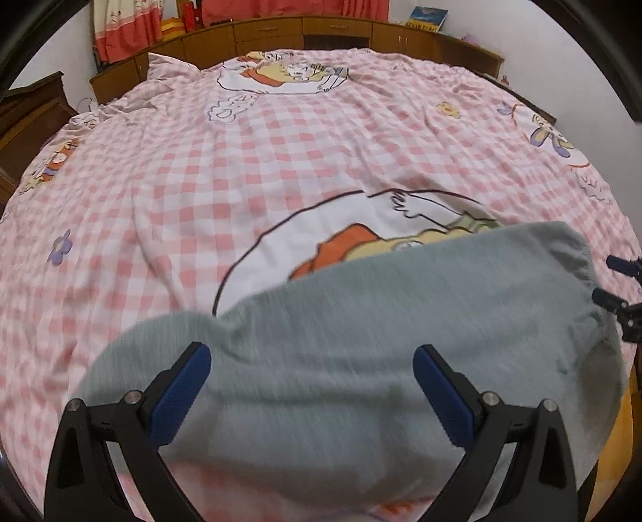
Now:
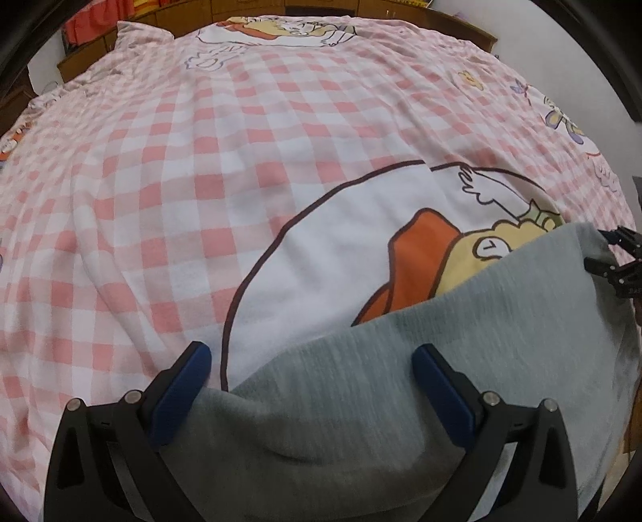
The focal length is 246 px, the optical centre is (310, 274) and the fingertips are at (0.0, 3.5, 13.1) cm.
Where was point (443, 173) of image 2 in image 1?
[379, 198]
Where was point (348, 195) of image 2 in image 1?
[303, 216]
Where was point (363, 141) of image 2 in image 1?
[319, 180]
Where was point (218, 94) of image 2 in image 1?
[230, 147]
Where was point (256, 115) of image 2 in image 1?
[252, 164]
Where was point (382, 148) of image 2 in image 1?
[331, 184]
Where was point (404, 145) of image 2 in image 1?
[349, 180]
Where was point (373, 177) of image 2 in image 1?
[322, 204]
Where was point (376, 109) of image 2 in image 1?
[335, 155]
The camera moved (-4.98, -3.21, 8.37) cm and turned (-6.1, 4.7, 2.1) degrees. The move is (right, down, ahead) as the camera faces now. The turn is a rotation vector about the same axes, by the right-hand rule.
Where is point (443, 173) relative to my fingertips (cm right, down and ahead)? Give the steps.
Match in image 1: (379, 198)
Lens distortion: too large to triangulate
Estimated depth ≈ 15.0 cm
Right of the camera ≈ 9.8 cm
Down from the camera ≈ -7.4 cm
From the fingertips = (right, down, depth) - fingertips = (9.8, -7.4, 15.0) - (0.0, 3.5, 13.1) = (9.8, -10.9, 1.9) cm
Between the fingers? no
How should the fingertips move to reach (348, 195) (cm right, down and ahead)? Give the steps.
Match in image 1: (303, 216)
Lens distortion: small
Corrected for the turn = (303, 216) rotated by (6.1, -4.7, -2.1) degrees = (279, 188)
Disparity in x = 279 - 348 = -69 px
Pixels from centre = 279 - 310 = -31 px
Depth = (focal length · move right - pixels from centre · move ahead) / disparity = (246 · (-4.98) - (-31) · 8.37) / (-69) = (-1225.08 - (-259.47)) / (-69) = -965.61 / (-69) = 14.0 cm
Right of the camera ≈ 2.3 cm
Down from the camera ≈ -4.7 cm
From the fingertips = (right, down, depth) - fingertips = (2.3, -4.7, 14.0) - (0.0, 3.5, 13.1) = (2.3, -8.2, 0.9) cm
Between the fingers? no
